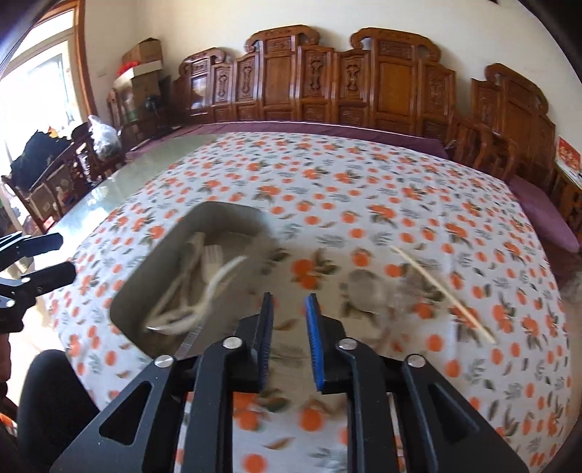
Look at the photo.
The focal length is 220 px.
The pale wooden chopstick at [447, 293] is at a depth of 220 millimeters.
Point [416, 238] is at a depth of 293 millimeters.
Point [229, 275] is at a depth of 246 millimeters.
Point [333, 87] is at a depth of 1034 millimeters.
Point [215, 177] is at a depth of 474 millimeters.
Point [154, 104] is at a depth of 1286 millimeters.
A straight line from point [215, 177] to the pale wooden chopstick at [447, 293] would be 489 millimeters long.
